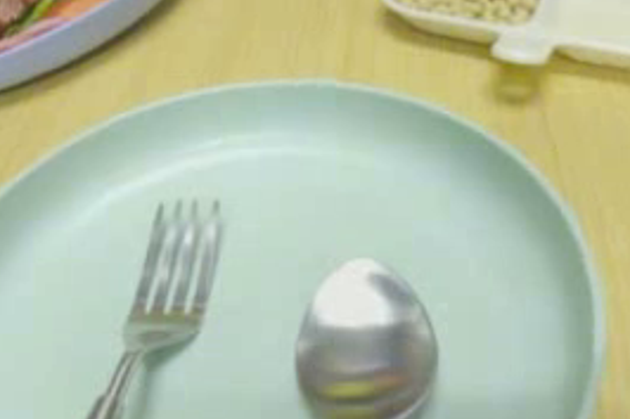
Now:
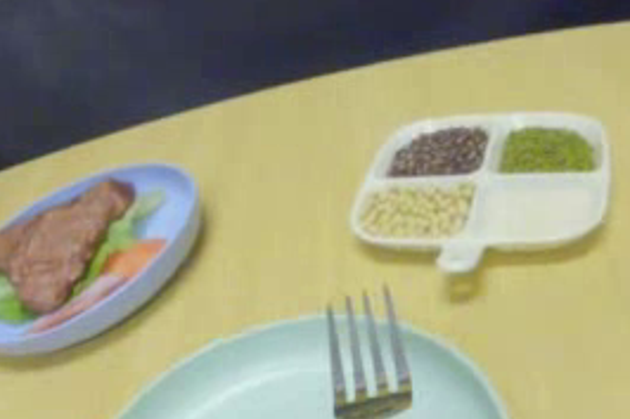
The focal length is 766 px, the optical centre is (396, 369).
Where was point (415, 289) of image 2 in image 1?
[454, 79]
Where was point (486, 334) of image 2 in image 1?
[545, 146]
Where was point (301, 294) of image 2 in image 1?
[300, 56]
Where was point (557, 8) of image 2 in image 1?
out of view
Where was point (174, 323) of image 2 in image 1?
[121, 80]
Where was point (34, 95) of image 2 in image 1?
out of view
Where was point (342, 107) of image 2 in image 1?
out of view
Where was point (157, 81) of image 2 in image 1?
out of view
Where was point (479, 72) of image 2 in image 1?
out of view
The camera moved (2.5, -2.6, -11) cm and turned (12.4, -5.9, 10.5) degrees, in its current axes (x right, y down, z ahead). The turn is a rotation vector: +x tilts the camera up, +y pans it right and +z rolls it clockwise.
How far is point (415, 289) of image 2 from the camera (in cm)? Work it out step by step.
In image 1: (454, 79)
Lens distortion: too large to triangulate
Depth by eye ≈ 43.2 cm
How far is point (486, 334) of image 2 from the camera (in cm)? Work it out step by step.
In image 1: (545, 146)
Lens distortion: too large to triangulate
Depth by eye ≈ 39.4 cm
